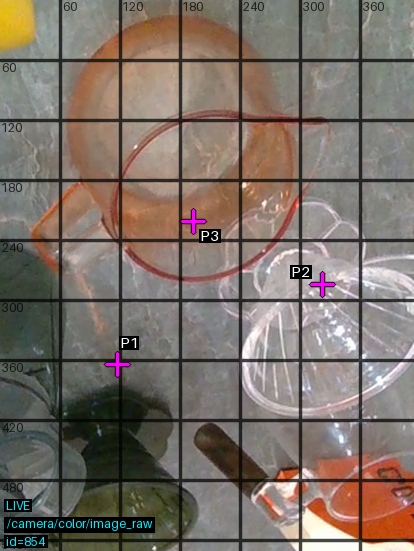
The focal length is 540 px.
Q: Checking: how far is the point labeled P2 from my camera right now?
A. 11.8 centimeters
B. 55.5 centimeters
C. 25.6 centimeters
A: C
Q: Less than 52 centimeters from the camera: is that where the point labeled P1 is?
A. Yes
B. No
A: A
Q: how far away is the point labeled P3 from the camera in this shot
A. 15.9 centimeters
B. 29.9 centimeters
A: B
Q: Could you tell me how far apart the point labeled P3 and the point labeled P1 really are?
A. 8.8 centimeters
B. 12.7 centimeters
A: B
